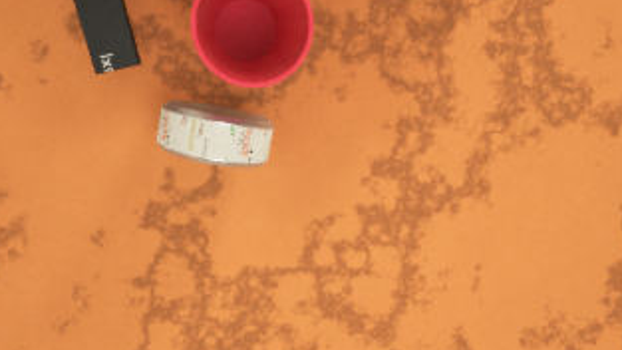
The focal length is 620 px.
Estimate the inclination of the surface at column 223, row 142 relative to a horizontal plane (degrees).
7 deg
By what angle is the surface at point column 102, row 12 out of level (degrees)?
0 deg
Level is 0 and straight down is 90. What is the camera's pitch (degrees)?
76 deg
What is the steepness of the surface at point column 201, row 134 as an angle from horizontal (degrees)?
14 deg
